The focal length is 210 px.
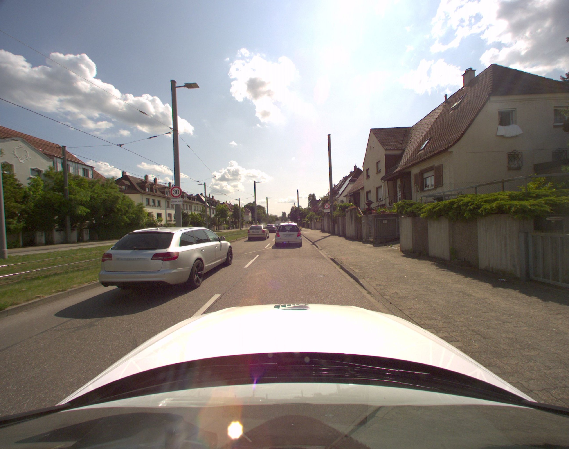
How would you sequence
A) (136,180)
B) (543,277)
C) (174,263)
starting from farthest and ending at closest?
1. (136,180)
2. (543,277)
3. (174,263)

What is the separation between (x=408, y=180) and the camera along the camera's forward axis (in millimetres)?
16114

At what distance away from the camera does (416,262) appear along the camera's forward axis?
6.82 m

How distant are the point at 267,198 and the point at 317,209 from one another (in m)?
15.1

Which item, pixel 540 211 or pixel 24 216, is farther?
pixel 24 216

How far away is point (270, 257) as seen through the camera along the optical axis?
9501 mm

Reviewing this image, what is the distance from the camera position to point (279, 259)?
905 cm

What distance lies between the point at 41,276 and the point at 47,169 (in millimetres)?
31099

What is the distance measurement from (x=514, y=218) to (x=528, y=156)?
38.5 feet

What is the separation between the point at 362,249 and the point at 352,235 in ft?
20.9

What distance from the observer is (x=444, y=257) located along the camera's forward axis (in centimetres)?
679

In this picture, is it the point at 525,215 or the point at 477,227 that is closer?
the point at 525,215

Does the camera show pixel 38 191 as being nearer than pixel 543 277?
No

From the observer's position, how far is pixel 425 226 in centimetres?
788

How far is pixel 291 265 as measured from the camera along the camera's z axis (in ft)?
24.8

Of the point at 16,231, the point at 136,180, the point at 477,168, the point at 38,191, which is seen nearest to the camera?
the point at 477,168

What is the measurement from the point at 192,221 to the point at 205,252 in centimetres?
5776

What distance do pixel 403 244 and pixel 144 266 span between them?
9350 millimetres

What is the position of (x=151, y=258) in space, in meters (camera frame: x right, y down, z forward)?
(-2.60, 0.65, 4.03)

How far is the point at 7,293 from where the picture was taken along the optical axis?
454cm

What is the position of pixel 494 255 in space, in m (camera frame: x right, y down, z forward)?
(4.94, 0.77, 5.10)

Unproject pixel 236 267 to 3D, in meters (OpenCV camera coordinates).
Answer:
(-1.80, 1.53, 7.40)

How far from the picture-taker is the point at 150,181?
176 feet
